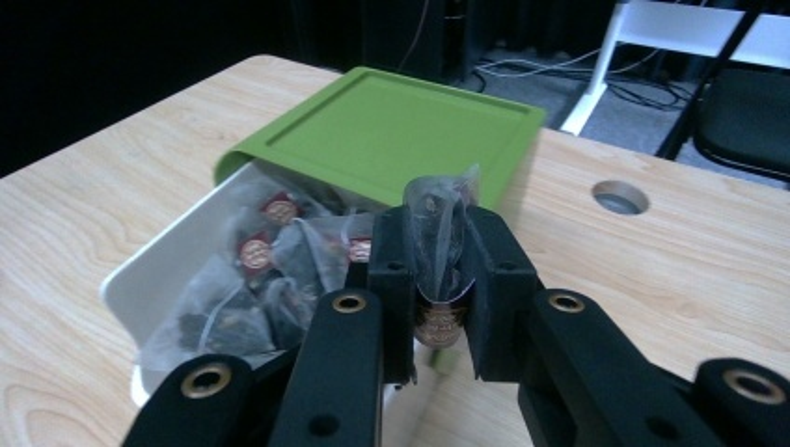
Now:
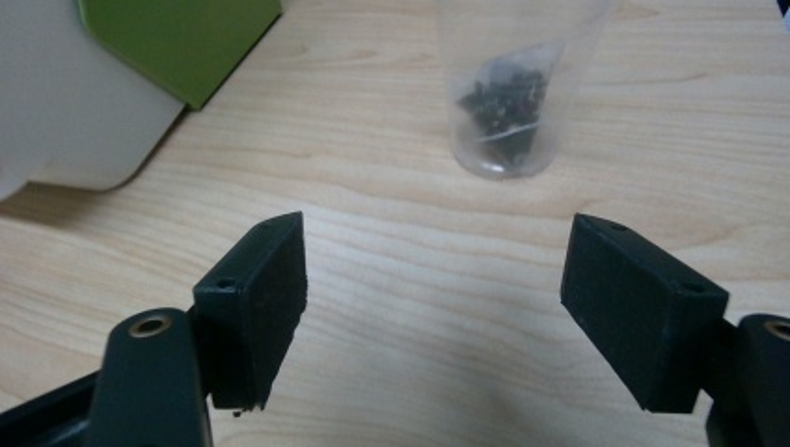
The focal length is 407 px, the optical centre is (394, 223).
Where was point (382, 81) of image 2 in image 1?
hidden
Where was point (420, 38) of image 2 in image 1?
[659, 343]
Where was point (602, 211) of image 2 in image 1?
out of view
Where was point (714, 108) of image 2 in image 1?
out of view
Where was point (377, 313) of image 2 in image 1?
out of view
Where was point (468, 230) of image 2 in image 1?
out of view
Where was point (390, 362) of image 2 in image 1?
out of view
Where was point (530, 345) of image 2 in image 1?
out of view
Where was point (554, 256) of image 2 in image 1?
out of view
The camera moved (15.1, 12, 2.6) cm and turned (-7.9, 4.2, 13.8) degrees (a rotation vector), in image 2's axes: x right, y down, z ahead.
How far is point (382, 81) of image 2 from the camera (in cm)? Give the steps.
In image 1: hidden, so can't triangulate
Depth ≈ 23.9 cm
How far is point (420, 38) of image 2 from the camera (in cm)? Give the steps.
In image 1: (659, 343)
Lens distortion: small
Corrected for the turn = (659, 343) rotated by (7.9, -4.2, -13.8) degrees = (627, 222)
Parallax in x = 627 − 420 = 207 px
Pixels from centre = 627 − 394 = 233 px
Depth = (focal length × move right − pixels from centre × move ahead) / parallax = (407 × 15.1 − 233 × 2.6) / 207 = (6145.7 − 605.8) / 207 = 5539.9 / 207 = 26.8 cm
